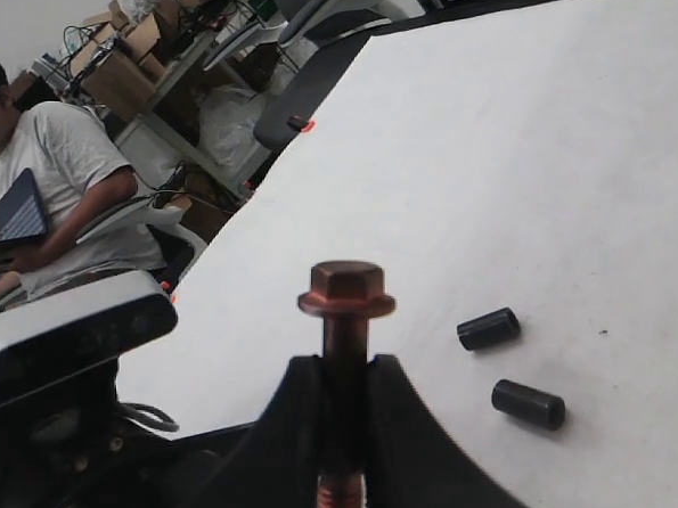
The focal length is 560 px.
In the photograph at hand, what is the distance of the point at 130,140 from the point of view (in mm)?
1722

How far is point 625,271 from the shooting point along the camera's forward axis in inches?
12.28

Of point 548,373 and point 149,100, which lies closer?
point 548,373

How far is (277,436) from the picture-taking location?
0.08 metres

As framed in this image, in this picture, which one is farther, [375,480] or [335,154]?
[335,154]

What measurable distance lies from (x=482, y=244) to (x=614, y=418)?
0.15 metres

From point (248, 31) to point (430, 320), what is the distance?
4.488ft

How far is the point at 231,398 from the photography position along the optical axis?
19.34 inches

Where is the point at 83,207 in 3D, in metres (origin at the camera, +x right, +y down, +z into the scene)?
(-0.582, -0.106, 1.293)

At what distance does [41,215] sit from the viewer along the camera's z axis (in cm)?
130.9

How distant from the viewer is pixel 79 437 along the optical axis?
0.20 meters

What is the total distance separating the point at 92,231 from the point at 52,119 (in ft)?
0.94

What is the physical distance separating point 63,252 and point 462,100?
112.2 cm

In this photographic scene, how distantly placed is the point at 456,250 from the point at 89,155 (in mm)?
1136

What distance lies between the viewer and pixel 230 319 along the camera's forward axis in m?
0.57

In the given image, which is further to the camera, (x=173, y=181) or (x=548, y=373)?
(x=173, y=181)

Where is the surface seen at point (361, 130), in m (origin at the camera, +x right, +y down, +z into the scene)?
(0.026, -0.141, 0.628)

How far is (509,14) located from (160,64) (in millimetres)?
1303

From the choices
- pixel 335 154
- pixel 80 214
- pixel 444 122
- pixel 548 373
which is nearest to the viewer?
pixel 548 373

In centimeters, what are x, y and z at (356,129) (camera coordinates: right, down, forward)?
(2.0, -14.5, 64.1)

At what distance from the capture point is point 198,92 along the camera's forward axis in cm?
181.2

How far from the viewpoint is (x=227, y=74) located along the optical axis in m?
1.81

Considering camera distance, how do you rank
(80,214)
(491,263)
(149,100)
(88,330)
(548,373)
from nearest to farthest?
1. (88,330)
2. (548,373)
3. (491,263)
4. (80,214)
5. (149,100)
